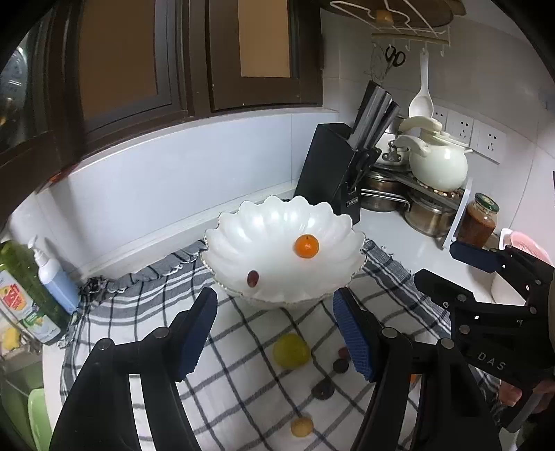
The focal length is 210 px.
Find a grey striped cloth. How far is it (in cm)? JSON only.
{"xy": [241, 403], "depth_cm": 20.7}
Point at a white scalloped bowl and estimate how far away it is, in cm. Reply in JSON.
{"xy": [257, 237], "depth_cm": 45.2}
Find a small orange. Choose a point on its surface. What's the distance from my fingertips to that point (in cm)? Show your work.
Where the fingertips would meet: at (274, 291), depth ≈ 13.1 cm
Small orange: at (307, 246), depth ≈ 39.2 cm
Forward = object depth - fingertip depth = 39.2 - 13.1 = 26.1 cm
Right of the fingertips ≈ 6.0 cm
Down from the fingertips ≈ -1.5 cm
Total distance = sqrt(forward^2 + right^2 + down^2) = sqrt(26.1^2 + 6.0^2 + (-1.5)^2) = 26.8 cm
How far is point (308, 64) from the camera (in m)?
0.467
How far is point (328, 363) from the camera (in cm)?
24.9
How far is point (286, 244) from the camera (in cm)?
44.1
